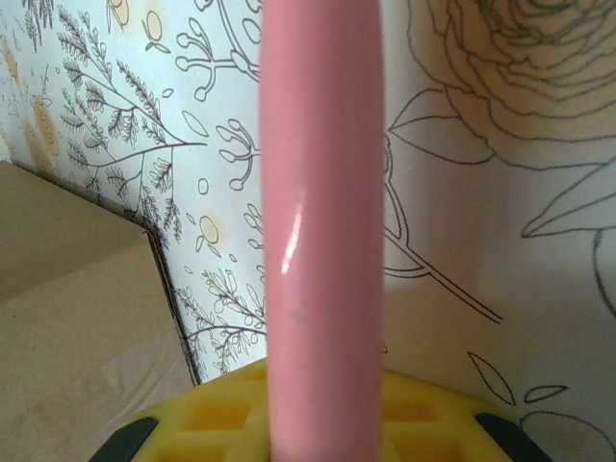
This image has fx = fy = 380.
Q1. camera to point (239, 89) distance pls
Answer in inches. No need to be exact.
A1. 3

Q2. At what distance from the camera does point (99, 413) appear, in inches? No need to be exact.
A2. 5

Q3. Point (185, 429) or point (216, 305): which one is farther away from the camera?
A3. point (216, 305)

